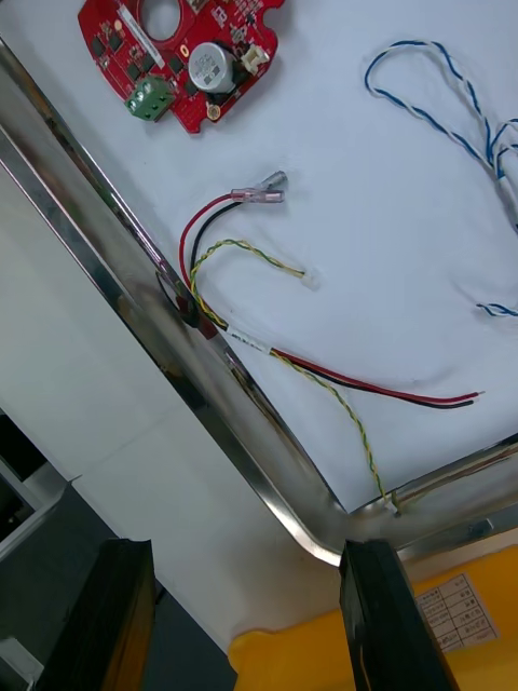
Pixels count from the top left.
### distance from camera to the point near (75, 357) in millimetres? Roughly is fine. Digits only.
245

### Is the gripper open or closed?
The gripper is open.

### Determine whether point (151, 213) or point (222, 113) is closer to the camera.
point (222, 113)

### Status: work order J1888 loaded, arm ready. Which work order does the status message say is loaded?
The loaded work order is J1888.

### Please compute the straight-line distance between the round red circuit board near (178, 49) and the point near (75, 357). [millimetres] Roughly is fine. Digits only.
164

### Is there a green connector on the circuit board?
Yes, there is a green connector on the board.

### Looking at this photo, is the round red circuit board near (178, 49) or the metal tray near (307, 534) farther from where the picture was taken?
metal tray

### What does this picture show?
A red circuit board and several thin wires lie on a white surface inside a shiny metal rim, with two dark gripper fingers and a yellow object at the bottom of the view.

